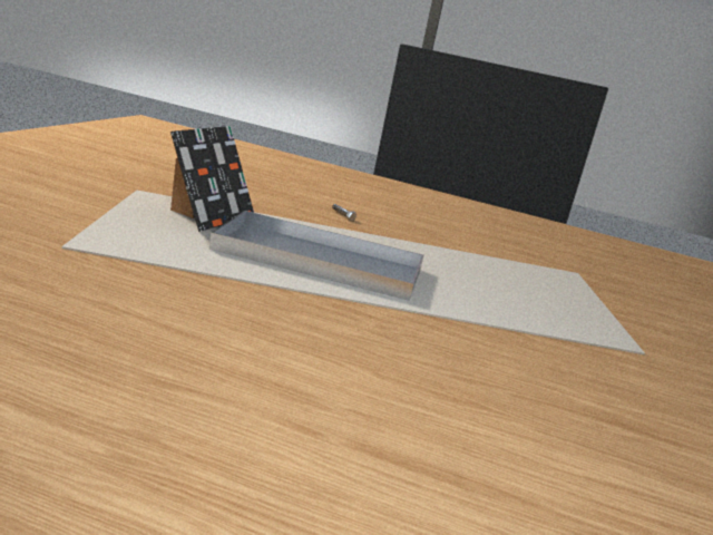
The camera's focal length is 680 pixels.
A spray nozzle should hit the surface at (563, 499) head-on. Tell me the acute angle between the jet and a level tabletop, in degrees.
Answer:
90
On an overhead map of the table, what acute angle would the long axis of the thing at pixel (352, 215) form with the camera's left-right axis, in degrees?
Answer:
53
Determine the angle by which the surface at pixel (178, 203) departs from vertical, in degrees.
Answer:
0
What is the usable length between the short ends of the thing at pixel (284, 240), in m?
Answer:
0.210
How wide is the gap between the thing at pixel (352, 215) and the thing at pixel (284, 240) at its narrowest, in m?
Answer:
0.126
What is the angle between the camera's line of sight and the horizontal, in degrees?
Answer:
20
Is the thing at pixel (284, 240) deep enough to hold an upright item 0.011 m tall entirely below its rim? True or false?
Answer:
true
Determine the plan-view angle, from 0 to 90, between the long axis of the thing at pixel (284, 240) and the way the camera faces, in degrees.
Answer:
82
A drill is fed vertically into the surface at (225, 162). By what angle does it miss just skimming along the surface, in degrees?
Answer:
28
